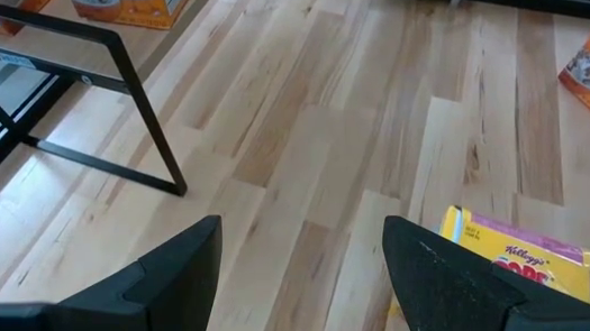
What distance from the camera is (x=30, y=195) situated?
34.3 cm

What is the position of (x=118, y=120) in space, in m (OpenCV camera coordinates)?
(-0.198, -0.051, 0.397)

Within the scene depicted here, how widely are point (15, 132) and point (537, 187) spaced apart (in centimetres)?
53.2

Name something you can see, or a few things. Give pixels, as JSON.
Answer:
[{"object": "yellow box", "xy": [519, 268]}]

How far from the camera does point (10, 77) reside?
1.323ft

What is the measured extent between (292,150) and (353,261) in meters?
0.128

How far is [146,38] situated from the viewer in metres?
0.247

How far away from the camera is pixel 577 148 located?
38.4 cm

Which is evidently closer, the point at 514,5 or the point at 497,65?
the point at 497,65

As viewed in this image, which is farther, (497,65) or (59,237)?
(497,65)

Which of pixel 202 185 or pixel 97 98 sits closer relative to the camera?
pixel 202 185

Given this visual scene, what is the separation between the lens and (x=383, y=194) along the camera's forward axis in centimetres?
35.1

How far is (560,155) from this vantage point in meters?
0.379

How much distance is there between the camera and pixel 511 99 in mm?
422

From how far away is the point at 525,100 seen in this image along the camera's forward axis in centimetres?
42.1

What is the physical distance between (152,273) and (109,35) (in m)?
0.179

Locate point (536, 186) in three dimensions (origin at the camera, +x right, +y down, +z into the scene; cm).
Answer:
(23.1, 2.0, 35.8)

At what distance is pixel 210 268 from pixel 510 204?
0.339m
